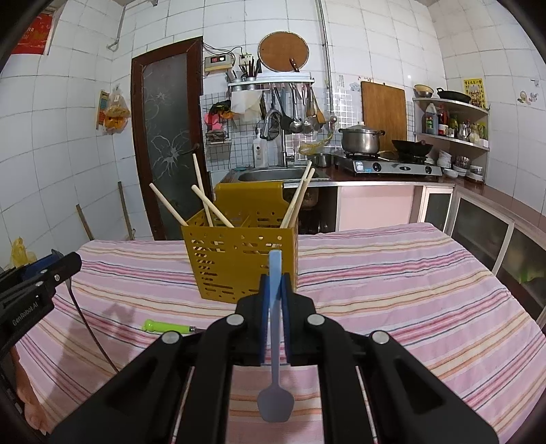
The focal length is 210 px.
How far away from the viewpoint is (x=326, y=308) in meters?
0.271

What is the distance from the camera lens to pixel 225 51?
1.115 m

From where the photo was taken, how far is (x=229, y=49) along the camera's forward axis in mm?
1113

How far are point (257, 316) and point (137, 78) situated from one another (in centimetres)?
197.1

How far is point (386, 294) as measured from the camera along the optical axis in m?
0.279

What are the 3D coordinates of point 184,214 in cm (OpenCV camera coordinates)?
(-75.1, -8.5, 165.8)

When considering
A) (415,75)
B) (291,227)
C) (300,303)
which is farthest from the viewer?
(415,75)

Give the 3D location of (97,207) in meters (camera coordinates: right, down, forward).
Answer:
(-1.352, -0.127, 1.187)

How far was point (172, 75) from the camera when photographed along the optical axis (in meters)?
1.179

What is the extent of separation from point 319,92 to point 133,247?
148.8 centimetres

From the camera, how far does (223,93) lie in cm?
126.3

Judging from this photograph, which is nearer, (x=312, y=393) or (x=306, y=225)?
(x=312, y=393)

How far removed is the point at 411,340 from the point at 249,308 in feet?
0.783

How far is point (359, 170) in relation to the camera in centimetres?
102.7

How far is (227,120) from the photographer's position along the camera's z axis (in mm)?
1337

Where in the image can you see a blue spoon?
(275, 403)

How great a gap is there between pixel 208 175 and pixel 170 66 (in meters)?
0.988

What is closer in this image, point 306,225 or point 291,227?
point 291,227

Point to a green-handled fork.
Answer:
[167,327]
